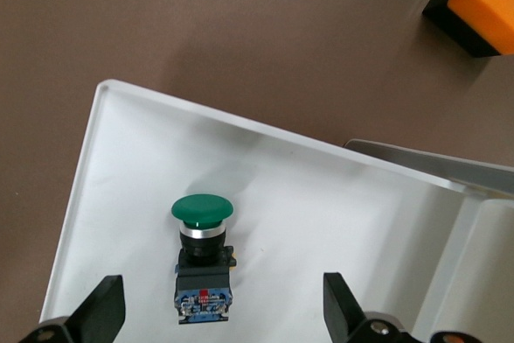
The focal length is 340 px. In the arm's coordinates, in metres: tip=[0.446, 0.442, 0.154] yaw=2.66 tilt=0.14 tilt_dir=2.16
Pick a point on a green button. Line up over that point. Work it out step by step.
Green button: pixel (200, 211)
Spot straight below the gripper: (217, 236)
Offset right in the picture ≈ -0.011 m
Offset up in the picture ≈ 0.017 m
Picture right, in the arm's axes = (cos(yaw), sin(yaw)) = (cos(2.66), sin(2.66)) = (-0.886, 0.463)
Picture up, in the arm's axes = (-sin(yaw), cos(yaw)) = (-0.463, -0.886)
Move = offset right × picture right + offset up × picture up = -0.011 × (-0.886, 0.463) + 0.017 × (-0.463, -0.886) = (0.002, -0.020) m
New position = tip + move = (0.446, 0.442) + (0.002, -0.020) = (0.448, 0.422) m
Distance to move = √(0.002² + (-0.020)²) = 0.02010 m
Lined up to begin with (within 0.02 m)? 0.02010 ≥ 0.02, so no
